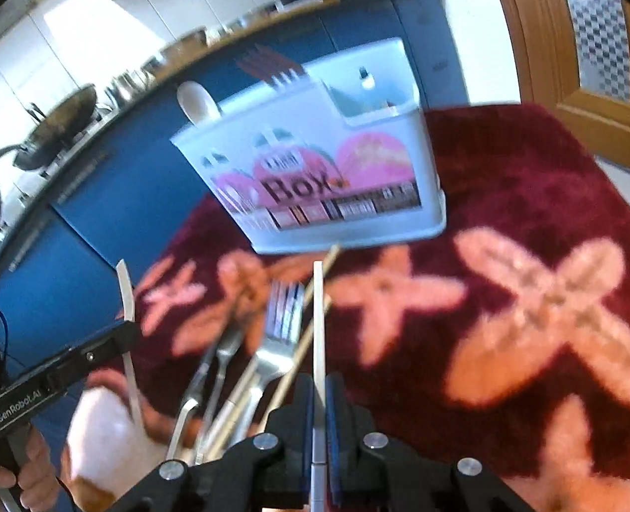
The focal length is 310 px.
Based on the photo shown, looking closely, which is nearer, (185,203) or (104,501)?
(104,501)

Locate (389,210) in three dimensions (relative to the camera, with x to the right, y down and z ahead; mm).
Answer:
(55, -35, 223)

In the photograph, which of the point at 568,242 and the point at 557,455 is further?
the point at 568,242

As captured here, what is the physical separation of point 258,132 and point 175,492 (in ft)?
0.67

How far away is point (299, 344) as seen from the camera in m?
0.19

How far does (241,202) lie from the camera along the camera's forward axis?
0.844 feet

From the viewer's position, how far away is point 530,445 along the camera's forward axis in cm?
9.5

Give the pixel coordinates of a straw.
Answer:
(318, 337)

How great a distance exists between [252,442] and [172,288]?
11.57 inches

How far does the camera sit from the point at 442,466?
6.2 cm

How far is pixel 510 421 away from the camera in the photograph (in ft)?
0.36

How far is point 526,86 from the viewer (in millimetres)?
997

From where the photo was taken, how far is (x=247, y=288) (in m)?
0.27

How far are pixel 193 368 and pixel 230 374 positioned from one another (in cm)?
4.2

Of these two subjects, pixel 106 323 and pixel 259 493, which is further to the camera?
pixel 106 323

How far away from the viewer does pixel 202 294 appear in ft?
0.95

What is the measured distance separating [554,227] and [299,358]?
21.6cm

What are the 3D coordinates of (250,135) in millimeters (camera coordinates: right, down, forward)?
(-45, -86, 201)
